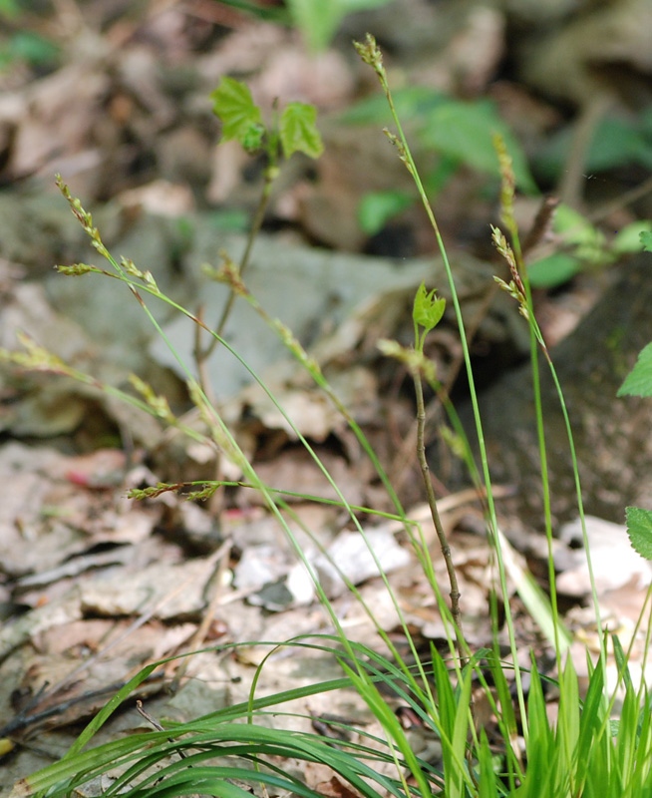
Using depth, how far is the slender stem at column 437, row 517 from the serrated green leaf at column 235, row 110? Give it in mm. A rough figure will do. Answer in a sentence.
Measured in 3D, the distance from the slender stem at column 437, row 517 to the serrated green leaf at column 235, row 110 is 169 mm.
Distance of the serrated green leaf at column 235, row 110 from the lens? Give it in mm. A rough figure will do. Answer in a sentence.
From where the picture was taken, the serrated green leaf at column 235, row 110 is about 344 mm away.
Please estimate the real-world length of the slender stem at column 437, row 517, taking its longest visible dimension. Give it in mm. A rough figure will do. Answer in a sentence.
Tip to tip, the slender stem at column 437, row 517 measures about 84 mm.
